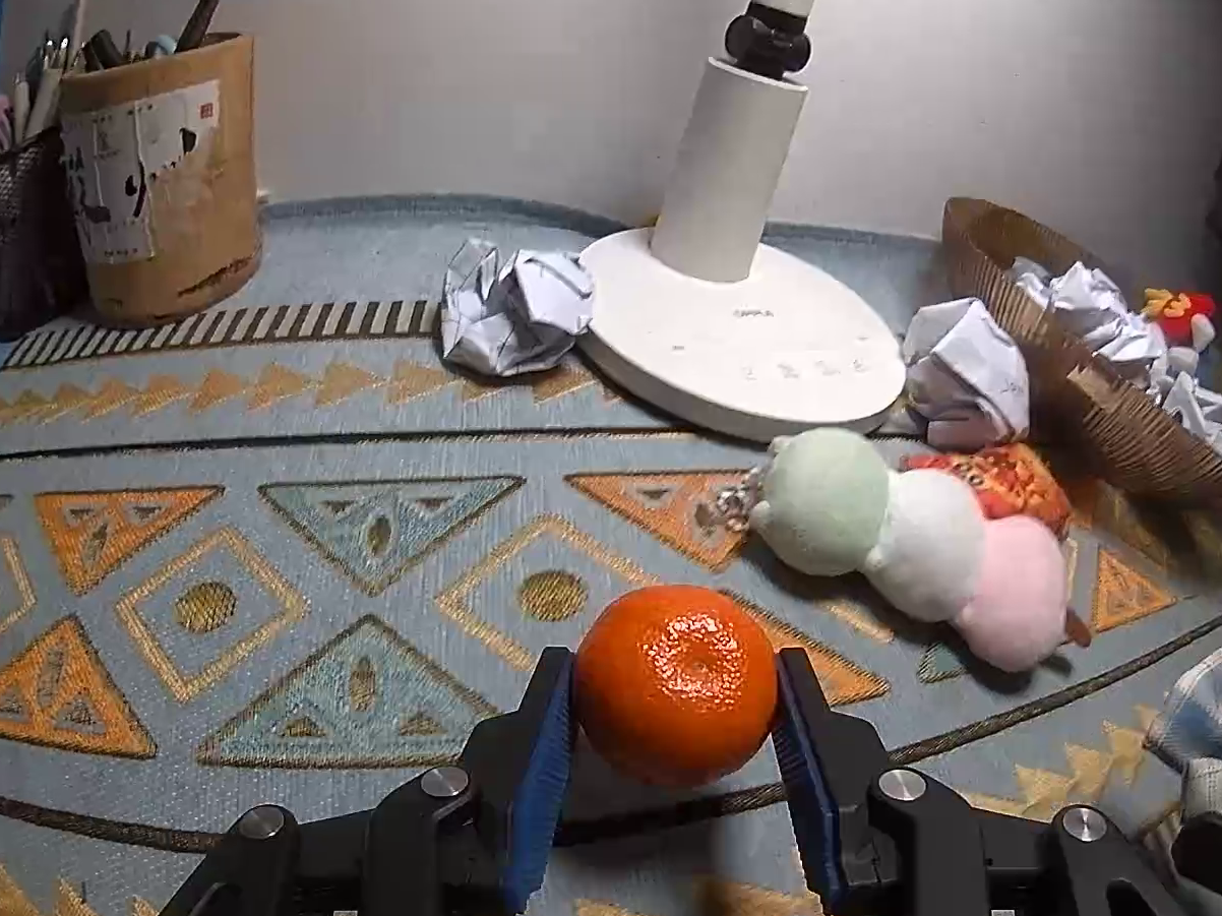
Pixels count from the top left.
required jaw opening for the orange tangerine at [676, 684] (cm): 3.6
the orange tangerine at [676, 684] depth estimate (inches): 3.9
